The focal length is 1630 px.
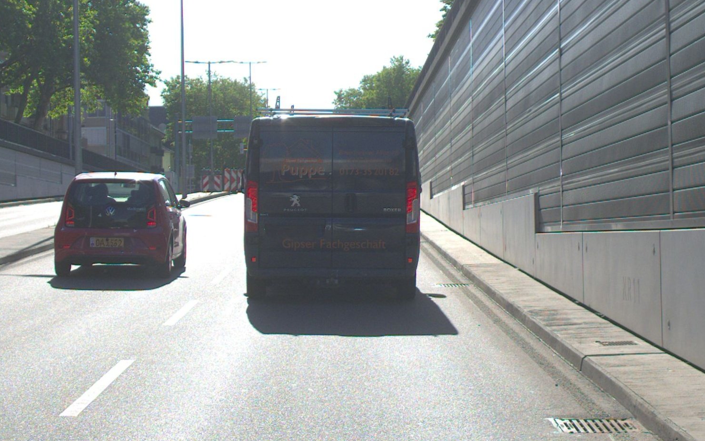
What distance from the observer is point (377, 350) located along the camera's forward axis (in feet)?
46.5

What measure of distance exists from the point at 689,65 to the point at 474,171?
2145 cm

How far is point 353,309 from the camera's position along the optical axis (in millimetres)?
18328

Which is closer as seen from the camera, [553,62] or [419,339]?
[419,339]

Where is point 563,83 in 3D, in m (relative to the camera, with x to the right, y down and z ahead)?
(2.49, -1.61, 19.22)

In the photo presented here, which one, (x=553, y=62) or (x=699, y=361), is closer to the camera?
(x=699, y=361)

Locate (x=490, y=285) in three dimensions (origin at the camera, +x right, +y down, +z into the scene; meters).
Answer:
(1.84, 0.86, 21.85)

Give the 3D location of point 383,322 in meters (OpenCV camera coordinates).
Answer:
(0.32, 1.03, 16.66)

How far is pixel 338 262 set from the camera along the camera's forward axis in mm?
18202

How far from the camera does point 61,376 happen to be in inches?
481

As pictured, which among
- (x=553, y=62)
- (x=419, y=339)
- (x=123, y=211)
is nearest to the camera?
(x=419, y=339)

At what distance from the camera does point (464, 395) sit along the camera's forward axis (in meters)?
11.3

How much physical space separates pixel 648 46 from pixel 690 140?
74.3 inches

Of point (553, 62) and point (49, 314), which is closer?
point (49, 314)

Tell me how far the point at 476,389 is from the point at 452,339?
3.40 m

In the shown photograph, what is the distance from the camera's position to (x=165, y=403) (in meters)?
10.9

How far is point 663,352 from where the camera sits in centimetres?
1284

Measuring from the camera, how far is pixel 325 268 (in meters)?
18.2

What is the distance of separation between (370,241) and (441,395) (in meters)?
6.90

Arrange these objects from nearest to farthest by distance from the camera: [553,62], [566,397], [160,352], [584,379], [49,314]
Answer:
[566,397]
[584,379]
[160,352]
[49,314]
[553,62]

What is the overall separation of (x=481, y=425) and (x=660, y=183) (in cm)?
403

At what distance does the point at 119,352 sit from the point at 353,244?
4907 mm

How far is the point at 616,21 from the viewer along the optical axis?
602 inches
